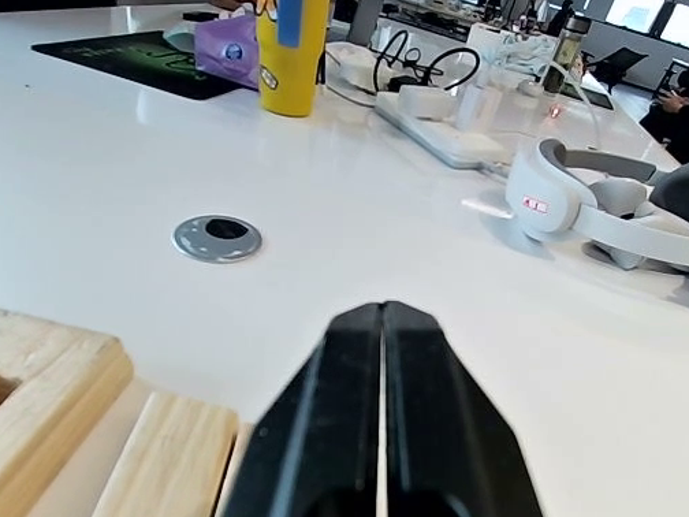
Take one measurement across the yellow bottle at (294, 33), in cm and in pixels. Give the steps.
Actual span: about 8.0 cm
Edges: (257, 30), (325, 36)
Span in the image = sqrt((325 - 257)^2 + (36 - 30)^2) = 68 px
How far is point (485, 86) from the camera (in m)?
0.55
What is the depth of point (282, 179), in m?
0.40
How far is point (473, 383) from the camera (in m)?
0.07
